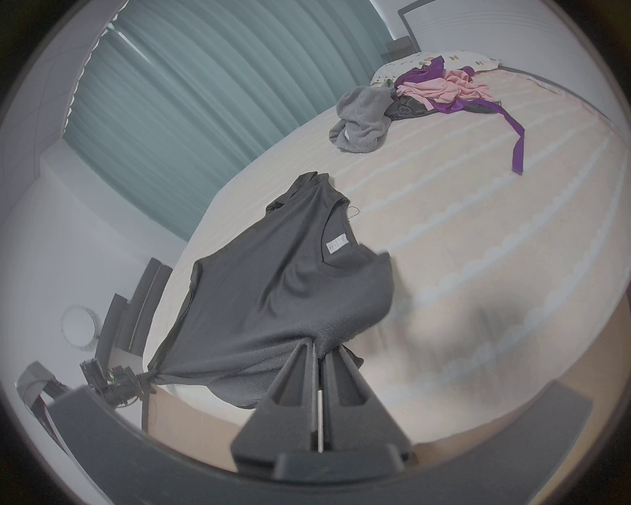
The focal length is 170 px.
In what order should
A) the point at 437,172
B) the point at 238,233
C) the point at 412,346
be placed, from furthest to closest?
the point at 238,233
the point at 437,172
the point at 412,346

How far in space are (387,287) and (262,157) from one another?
1191 millimetres

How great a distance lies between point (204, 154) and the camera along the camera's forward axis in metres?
1.332

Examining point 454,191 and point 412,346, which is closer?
point 412,346

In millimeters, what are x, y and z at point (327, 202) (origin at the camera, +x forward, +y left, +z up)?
(295, -22, 89)

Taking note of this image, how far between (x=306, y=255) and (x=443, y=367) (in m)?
0.213

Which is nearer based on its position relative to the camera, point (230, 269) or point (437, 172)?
point (437, 172)

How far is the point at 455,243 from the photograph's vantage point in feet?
0.510

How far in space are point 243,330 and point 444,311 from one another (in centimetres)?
26.0

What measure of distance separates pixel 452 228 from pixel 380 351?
15.9 centimetres

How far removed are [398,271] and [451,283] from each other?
58 mm

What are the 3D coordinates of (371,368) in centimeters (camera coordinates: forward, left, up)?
(13.9, -5.4, -11.1)

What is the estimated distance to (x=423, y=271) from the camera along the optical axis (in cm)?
16.3

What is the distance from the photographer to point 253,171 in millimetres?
924

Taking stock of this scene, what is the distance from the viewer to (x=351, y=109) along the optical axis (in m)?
0.326

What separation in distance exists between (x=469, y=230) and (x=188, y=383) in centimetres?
52.7

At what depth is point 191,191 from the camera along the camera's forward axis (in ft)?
5.327

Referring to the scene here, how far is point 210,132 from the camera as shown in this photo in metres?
1.184

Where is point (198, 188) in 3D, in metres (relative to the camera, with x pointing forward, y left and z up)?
(1.614, 1.313, 0.715)

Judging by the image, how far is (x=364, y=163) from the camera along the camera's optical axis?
327 millimetres

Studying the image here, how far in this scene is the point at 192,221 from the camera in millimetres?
1965

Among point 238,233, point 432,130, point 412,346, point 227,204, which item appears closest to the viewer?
point 412,346

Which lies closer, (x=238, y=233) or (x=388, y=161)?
(x=388, y=161)
